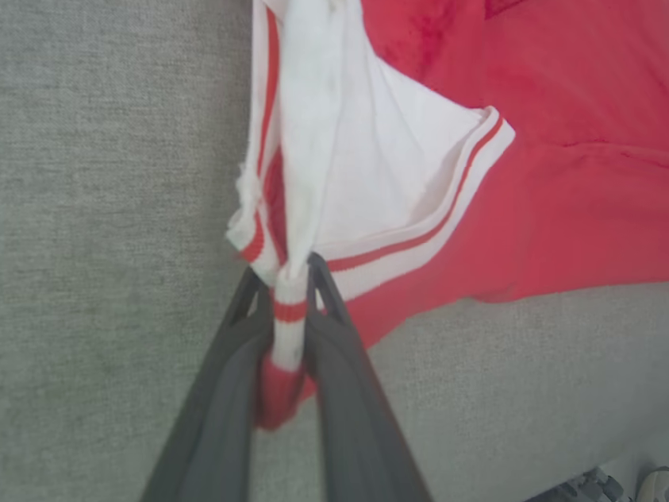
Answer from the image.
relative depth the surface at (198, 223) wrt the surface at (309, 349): 63 millimetres
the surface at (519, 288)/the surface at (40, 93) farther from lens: the surface at (519, 288)
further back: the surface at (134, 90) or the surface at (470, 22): the surface at (470, 22)
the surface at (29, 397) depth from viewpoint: 116 millimetres
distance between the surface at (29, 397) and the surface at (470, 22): 231 millimetres
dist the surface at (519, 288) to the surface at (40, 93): 221 millimetres
